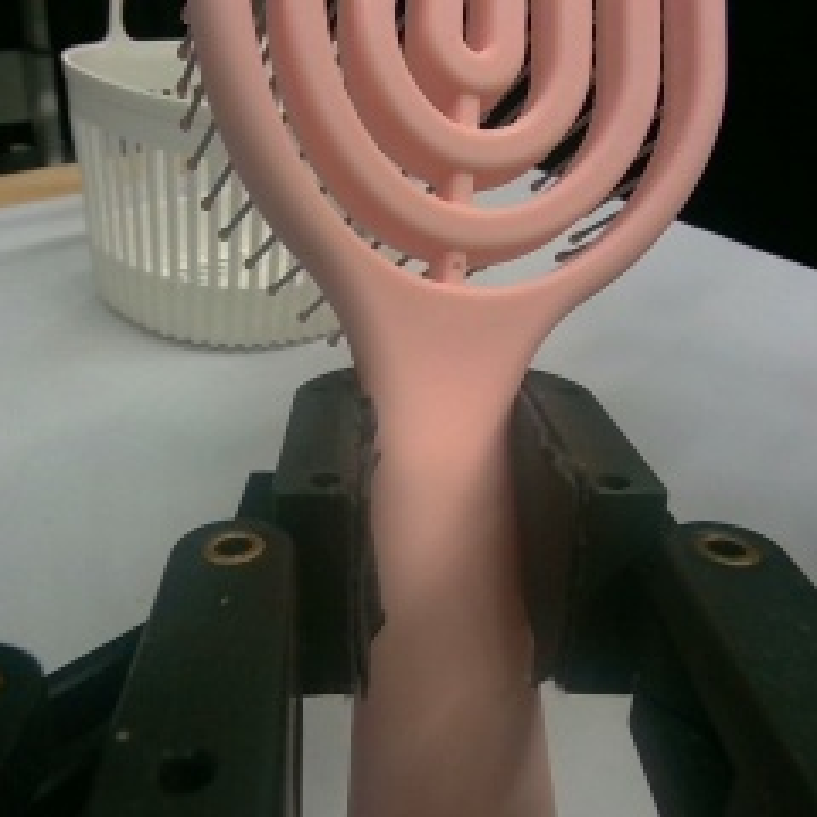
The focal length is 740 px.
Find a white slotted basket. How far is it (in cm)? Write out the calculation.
Position in the image: (178, 284)
Opposite edges: (68, 47), (240, 345)
Apparent size = sqrt((240 - 68)**2 + (345 - 47)**2) = 344 px
Physical size ~ 13.2 cm
Depth = focal length * physical size / apparent size = 740 * 13.2 / 344 = 28.4 cm
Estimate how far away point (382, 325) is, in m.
0.081
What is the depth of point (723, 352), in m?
0.377
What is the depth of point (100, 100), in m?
0.264
